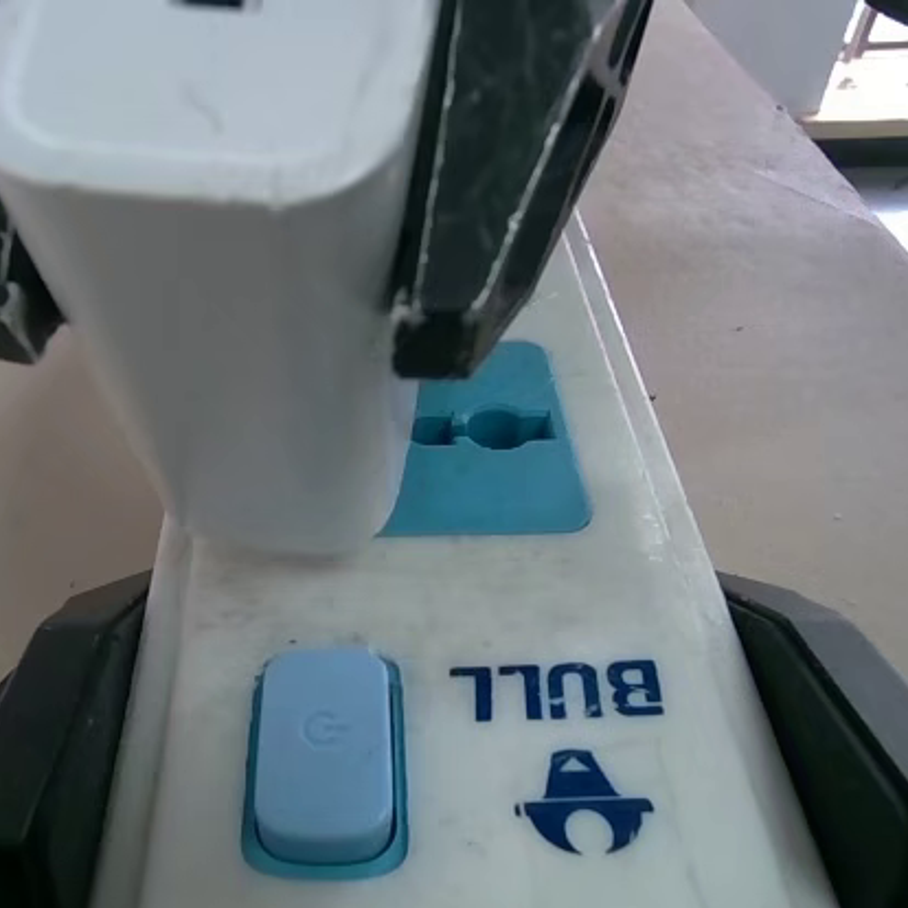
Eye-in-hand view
- From which side should air be blown at the power strip to move it away from the photo's middle, left or right?
a: left
b: right
- a
- Which side of the blue rocker switch, left or right as the camera sees it, would you poke so that it slides farther from the power strip?
a: right
b: left
- a
- If objects were handed over in order from the top of the image to the bottom, which of the power strip or the blue rocker switch would be handed over first?
a: the power strip
b: the blue rocker switch
- a
